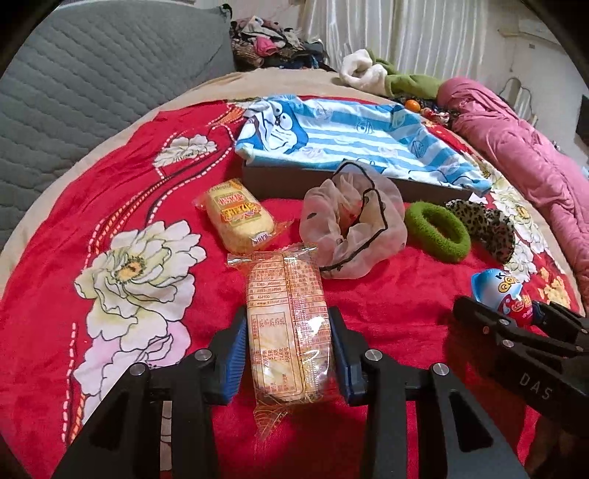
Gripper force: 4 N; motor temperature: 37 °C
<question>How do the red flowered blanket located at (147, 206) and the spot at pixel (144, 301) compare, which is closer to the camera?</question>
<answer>The spot at pixel (144, 301)</answer>
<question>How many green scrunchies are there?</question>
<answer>There is one green scrunchie.</answer>
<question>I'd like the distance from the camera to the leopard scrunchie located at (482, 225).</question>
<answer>18.2 cm</answer>
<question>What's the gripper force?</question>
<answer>The gripper force is 4 N.</answer>
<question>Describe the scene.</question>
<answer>A black two-fingered gripper is holding a wrapped snack over a bed with a red floral cover. Nearby are another packaged snack, some hair scrunchies and a blue-and-white striped cloth. A grey quilted headboard, a pink cover and a pile of clothes are around the edges.</answer>
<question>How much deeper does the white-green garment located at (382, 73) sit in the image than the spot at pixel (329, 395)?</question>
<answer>63.6 cm</answer>
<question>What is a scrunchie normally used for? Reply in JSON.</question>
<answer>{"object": "scrunchie", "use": "tying back hair"}</answer>
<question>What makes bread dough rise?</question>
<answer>Yeast</answer>
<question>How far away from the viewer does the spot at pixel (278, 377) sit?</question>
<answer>8.5 cm</answer>
